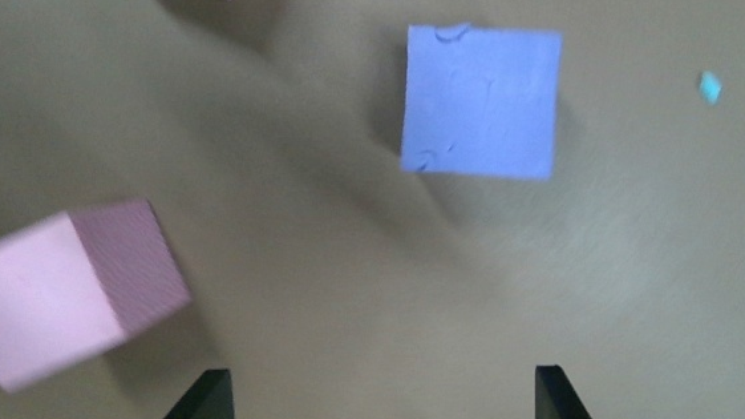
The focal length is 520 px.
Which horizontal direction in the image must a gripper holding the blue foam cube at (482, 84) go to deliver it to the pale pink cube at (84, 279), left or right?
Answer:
left
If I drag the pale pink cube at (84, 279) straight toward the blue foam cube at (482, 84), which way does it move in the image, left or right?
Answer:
right
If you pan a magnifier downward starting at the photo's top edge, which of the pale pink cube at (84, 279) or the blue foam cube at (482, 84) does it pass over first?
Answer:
the blue foam cube
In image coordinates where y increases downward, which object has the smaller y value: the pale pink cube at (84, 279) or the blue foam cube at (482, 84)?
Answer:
the blue foam cube
